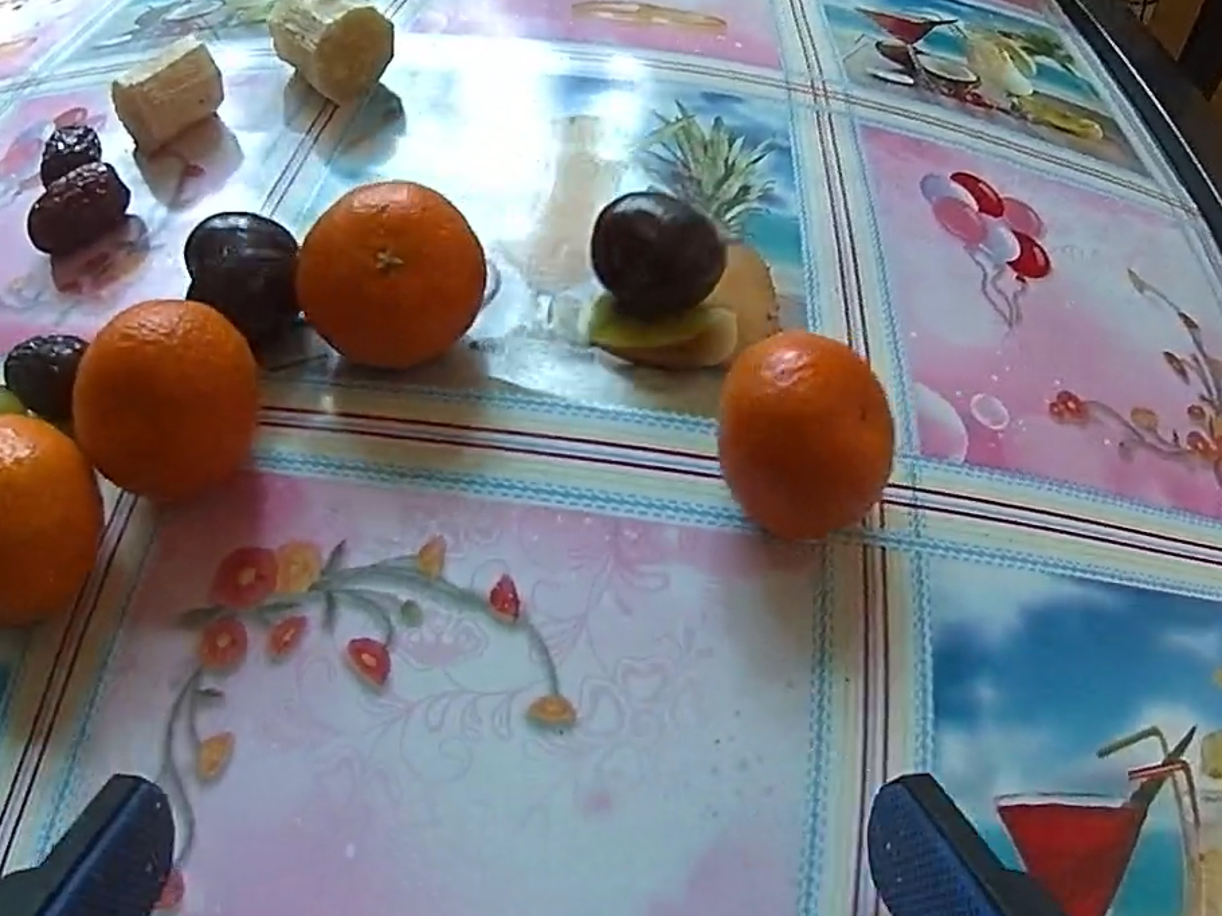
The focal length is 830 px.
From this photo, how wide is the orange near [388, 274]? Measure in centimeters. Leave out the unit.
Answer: 4
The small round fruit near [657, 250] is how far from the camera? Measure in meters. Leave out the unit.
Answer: 0.16
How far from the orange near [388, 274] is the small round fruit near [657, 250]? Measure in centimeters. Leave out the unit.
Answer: 5
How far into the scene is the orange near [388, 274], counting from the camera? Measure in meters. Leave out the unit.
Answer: 0.15
